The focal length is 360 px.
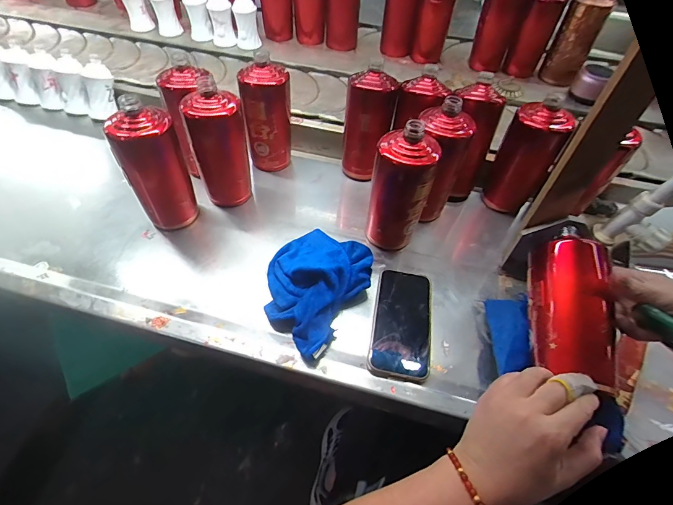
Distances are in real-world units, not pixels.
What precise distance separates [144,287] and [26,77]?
596 mm

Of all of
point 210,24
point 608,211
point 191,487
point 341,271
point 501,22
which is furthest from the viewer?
point 191,487

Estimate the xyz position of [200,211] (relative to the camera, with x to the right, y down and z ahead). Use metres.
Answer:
(-0.231, -0.070, 0.611)

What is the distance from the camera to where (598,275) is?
381mm

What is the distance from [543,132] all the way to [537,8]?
0.278m

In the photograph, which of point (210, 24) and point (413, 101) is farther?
point (210, 24)

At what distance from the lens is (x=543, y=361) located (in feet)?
1.240

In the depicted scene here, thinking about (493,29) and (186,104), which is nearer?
(186,104)

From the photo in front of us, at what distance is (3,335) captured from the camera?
3.656 feet

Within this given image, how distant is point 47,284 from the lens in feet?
1.622

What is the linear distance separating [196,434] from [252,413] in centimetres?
16.4

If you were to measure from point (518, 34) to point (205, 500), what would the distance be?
4.306ft

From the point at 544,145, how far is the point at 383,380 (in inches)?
15.99

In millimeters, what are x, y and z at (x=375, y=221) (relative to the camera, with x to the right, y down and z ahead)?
(59, -47, 546)

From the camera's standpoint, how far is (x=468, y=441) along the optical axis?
0.328 meters

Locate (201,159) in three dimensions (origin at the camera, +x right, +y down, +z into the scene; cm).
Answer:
(-20.8, -14.2, 55.3)

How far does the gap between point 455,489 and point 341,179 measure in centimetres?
52.6

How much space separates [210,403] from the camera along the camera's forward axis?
1094 millimetres

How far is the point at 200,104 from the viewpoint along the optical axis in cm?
49.7

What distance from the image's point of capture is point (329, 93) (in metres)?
0.802

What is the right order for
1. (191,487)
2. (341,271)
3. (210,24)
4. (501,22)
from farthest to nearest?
(191,487), (210,24), (501,22), (341,271)

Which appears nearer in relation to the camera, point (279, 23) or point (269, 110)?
point (269, 110)

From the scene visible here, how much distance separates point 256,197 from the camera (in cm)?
64.4
